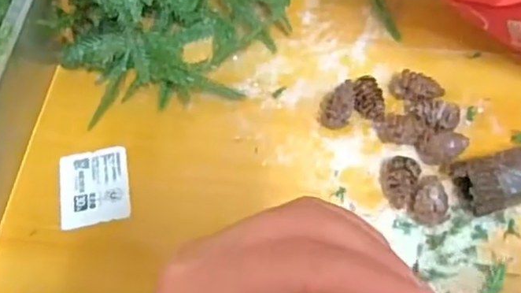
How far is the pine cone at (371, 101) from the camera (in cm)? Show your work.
Endpoints: (369, 75), (370, 120)
Physical span ≈ 3.3 cm
Span in the image = √((370 − 369)² + (120 − 75)²) = 45 px
Focal length ≈ 610 px
Depth = focal length × physical span ÷ span in the image = 610 × 3.3 ÷ 45 = 44.7 cm
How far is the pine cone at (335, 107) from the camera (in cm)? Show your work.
Endpoints: (341, 83), (341, 128)
Physical span ≈ 3.3 cm
Span in the image = 128 − 83 = 45 px
Depth = focal length × physical span ÷ span in the image = 610 × 3.3 ÷ 45 = 44.7 cm
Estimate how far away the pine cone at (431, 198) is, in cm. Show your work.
Endpoints: (429, 175), (429, 226)
Physical span ≈ 3.4 cm
Span in the image = 226 − 175 = 51 px
Depth = focal length × physical span ÷ span in the image = 610 × 3.4 ÷ 51 = 40.7 cm
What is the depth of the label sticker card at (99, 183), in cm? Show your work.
Endpoints: (94, 150), (94, 224)
Physical span ≈ 5.4 cm
Span in the image = 224 − 150 = 74 px
Depth = focal length × physical span ÷ span in the image = 610 × 5.4 ÷ 74 = 44.5 cm
